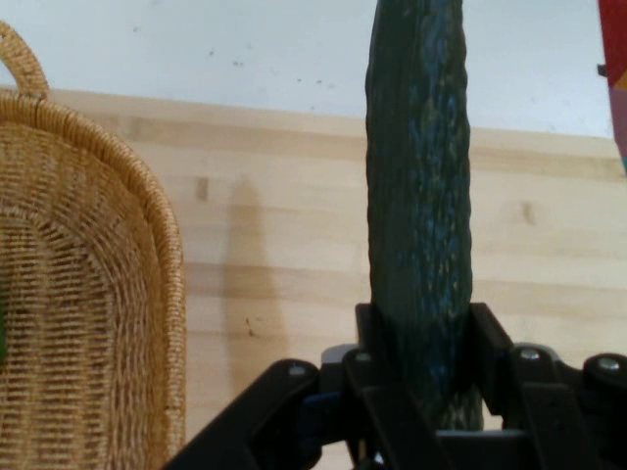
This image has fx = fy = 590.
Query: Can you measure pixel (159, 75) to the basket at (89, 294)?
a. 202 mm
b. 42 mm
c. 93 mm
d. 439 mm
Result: a.
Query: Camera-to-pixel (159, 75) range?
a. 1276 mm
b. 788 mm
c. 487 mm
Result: c.
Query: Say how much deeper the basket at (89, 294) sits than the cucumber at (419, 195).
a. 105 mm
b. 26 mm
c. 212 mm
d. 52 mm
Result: c.
